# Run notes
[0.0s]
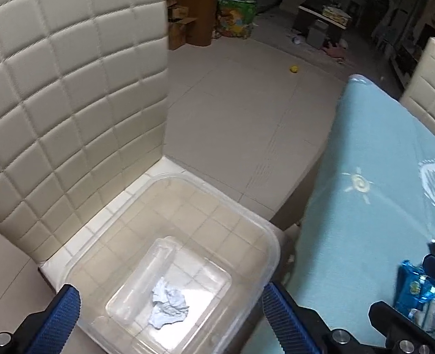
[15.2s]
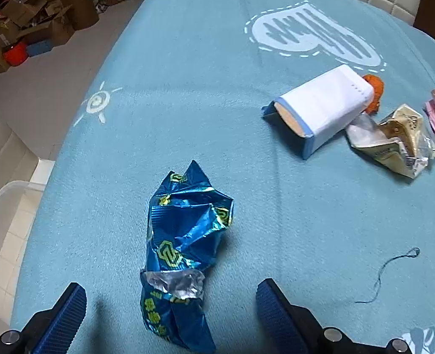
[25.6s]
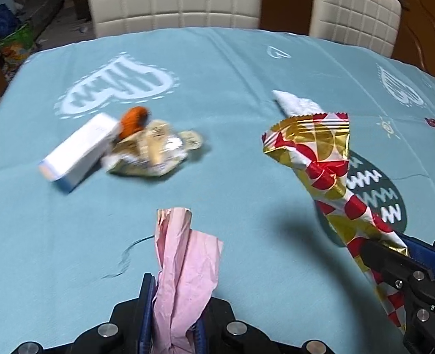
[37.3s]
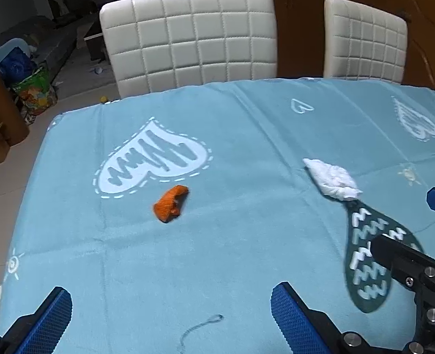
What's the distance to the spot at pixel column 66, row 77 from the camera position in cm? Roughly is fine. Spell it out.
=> Two hundred sixty-three centimetres
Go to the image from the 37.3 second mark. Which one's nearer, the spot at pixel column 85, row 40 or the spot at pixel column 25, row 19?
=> The spot at pixel column 85, row 40
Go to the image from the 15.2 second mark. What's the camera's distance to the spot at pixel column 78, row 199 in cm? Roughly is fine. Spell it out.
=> Fifteen centimetres
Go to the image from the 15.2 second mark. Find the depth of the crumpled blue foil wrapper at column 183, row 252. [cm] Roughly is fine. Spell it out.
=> Eleven centimetres
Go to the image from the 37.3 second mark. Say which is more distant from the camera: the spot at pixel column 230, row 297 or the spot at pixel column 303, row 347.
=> The spot at pixel column 230, row 297
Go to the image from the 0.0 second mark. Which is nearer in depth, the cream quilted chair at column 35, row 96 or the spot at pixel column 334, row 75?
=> The cream quilted chair at column 35, row 96
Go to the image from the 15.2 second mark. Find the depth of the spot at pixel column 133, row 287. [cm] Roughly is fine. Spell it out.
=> Twelve centimetres
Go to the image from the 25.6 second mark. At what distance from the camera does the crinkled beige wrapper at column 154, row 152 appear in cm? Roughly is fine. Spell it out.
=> Twenty-three centimetres
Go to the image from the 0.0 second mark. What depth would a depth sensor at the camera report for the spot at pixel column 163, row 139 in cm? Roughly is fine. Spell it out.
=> Fifty-seven centimetres
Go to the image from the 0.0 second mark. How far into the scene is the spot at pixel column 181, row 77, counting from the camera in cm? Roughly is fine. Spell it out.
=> One hundred sixty-six centimetres
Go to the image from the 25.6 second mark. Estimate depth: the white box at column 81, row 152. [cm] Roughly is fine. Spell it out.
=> Twenty-two centimetres
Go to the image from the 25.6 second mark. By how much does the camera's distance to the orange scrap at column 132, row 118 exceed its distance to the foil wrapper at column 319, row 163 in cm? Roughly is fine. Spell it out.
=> Ten centimetres
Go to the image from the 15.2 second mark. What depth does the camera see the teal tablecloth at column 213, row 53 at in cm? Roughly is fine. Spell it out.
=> Twenty-two centimetres
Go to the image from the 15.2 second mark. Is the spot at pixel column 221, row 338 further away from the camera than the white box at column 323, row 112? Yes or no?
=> No
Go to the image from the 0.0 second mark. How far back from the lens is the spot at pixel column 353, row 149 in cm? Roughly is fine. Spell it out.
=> Thirty-one centimetres
